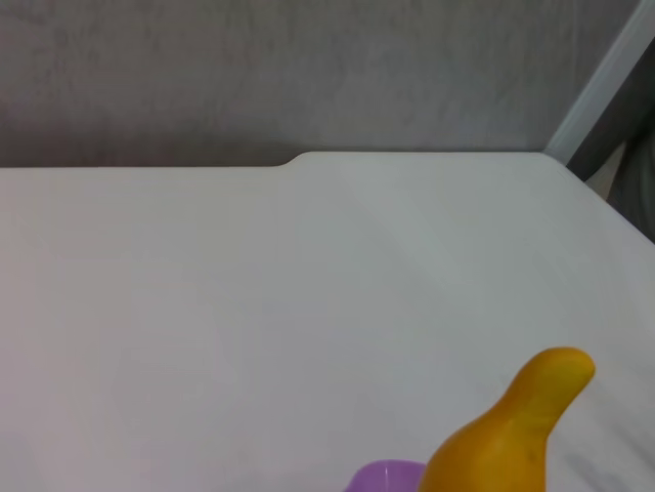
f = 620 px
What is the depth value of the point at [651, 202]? 32.8 inches.
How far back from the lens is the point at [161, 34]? 17.5 inches.
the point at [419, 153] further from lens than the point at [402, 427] Yep.
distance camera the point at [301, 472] 12.9 inches.
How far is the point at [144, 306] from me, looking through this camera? 14.8 inches.
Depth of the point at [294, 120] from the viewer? 21.9 inches.
